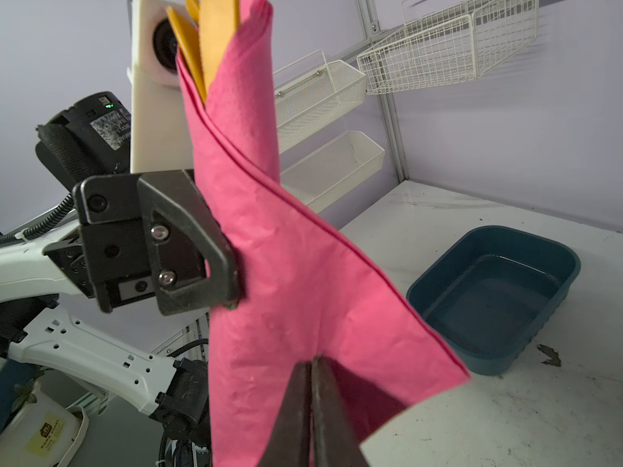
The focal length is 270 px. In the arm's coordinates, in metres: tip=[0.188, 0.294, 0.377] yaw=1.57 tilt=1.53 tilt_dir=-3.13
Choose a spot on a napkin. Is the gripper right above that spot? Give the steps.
Napkin: at (294, 279)
Going straight down, the gripper lands at: (304, 373)
Gap right in the image ≈ 0.010 m, ignoring height (the point only appears left of the landing spot because of the viewpoint)
Gap up in the image ≈ 0.006 m
Image right, in the arm's axes = (cos(yaw), sin(yaw)) = (cos(1.57), sin(1.57)) = (0.001, 1.000)
Image up, in the arm's axes = (-sin(yaw), cos(yaw)) = (-1.000, 0.001)
Move = gap right · image right + gap up · image up = 0.010 · (0.001, 1.000) + 0.006 · (-1.000, 0.001) = (-0.006, 0.010) m
Goal = tip + move = (0.188, 0.294) + (-0.006, 0.010) = (0.182, 0.304) m
Length of the move = √((-0.006)² + 0.010²) = 0.012 m
Lined up (within 0.02 m)? 0.012 < 0.02, so yes
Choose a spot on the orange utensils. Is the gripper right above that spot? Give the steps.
Orange utensils: at (215, 31)
Going straight down, the gripper lands at: (304, 373)
Gap right in the image ≈ 0.013 m, ignoring height (the point only appears left of the landing spot because of the viewpoint)
Gap up in the image ≈ 0.033 m
Image right, in the arm's axes = (cos(yaw), sin(yaw)) = (cos(1.57), sin(1.57)) = (0.001, 1.000)
Image up, in the arm's axes = (-sin(yaw), cos(yaw)) = (-1.000, 0.001)
Move = gap right · image right + gap up · image up = 0.013 · (0.001, 1.000) + 0.033 · (-1.000, 0.001) = (-0.033, 0.013) m
Goal = tip + move = (0.188, 0.294) + (-0.033, 0.013) = (0.155, 0.307) m
Length of the move = √((-0.033)² + 0.013²) = 0.035 m
Lined up (within 0.02 m)? 0.035 ≥ 0.02, so no
